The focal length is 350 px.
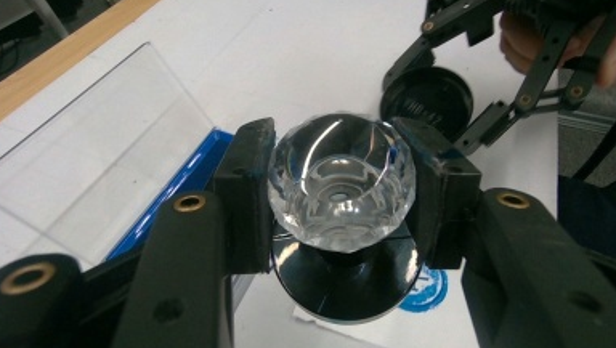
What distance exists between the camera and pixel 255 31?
0.417 m

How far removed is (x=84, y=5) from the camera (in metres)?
1.903

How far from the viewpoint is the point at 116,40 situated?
1.391 ft

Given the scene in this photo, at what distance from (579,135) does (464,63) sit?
946mm

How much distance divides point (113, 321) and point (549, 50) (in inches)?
8.44

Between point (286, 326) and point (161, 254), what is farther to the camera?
point (286, 326)

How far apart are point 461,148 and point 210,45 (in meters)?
0.322

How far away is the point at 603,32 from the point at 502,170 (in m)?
0.126

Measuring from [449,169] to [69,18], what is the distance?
2.323m

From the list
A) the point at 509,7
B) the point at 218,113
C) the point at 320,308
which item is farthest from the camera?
the point at 218,113

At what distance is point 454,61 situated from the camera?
354 mm

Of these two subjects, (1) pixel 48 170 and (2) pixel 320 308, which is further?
(1) pixel 48 170

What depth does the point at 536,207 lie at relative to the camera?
7.3 cm

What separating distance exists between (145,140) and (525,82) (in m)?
0.253

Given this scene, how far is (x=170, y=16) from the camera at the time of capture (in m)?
0.451

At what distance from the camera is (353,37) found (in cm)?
39.5

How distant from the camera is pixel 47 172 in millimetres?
210

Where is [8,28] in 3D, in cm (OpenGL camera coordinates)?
(-137.0, 67.0, -161.6)

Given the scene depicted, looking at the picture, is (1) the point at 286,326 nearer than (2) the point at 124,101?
Yes

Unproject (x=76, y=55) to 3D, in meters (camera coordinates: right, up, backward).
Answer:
(-0.290, 0.149, -0.439)

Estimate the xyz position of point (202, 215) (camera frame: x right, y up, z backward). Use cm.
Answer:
(-2.2, -0.9, -7.4)

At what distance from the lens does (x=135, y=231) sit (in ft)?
0.794

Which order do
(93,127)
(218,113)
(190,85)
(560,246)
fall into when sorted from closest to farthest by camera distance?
(560,246) → (93,127) → (218,113) → (190,85)
